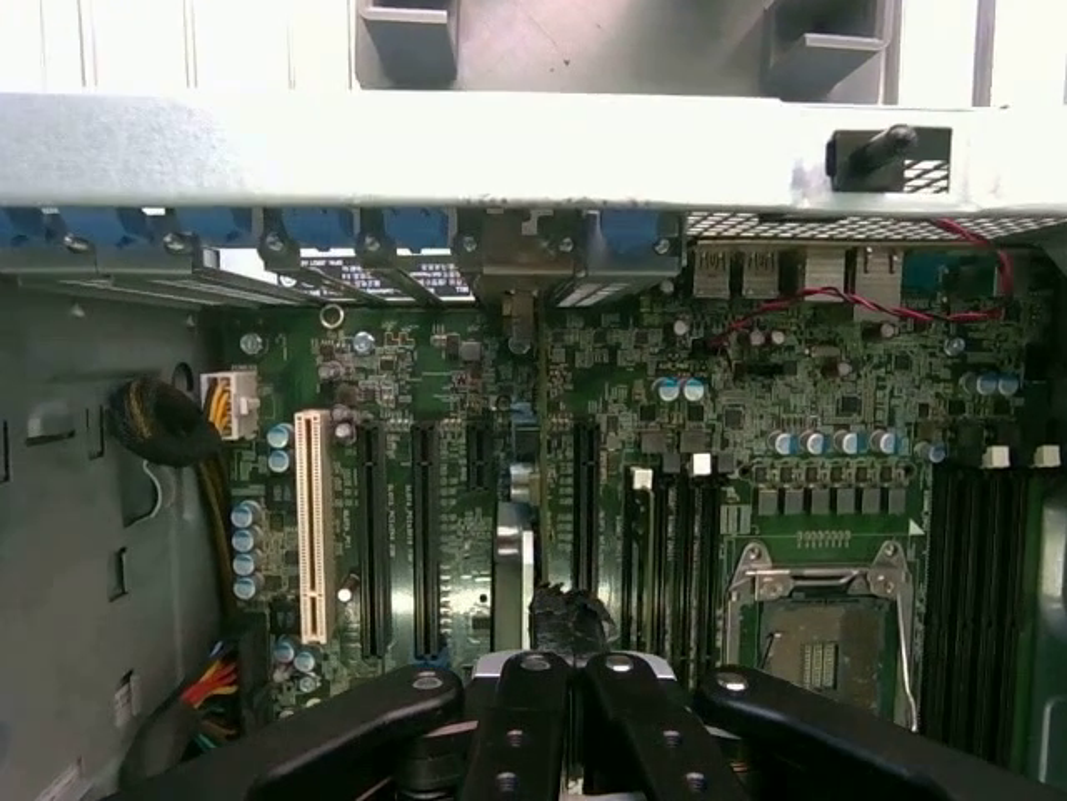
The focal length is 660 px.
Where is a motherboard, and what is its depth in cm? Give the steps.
Location: (676, 459)
Edges: (231, 476), (933, 489)
Apparent size = sqrt((933 - 231)^2 + (489 - 476)^2) = 702 px
True size: about 27.5 cm
Depth = focal length * true size / apparent size = 660 * 27.5 / 702 = 25.9 cm
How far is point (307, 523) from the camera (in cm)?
23.9
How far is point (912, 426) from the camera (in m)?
0.258
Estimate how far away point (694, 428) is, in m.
0.254
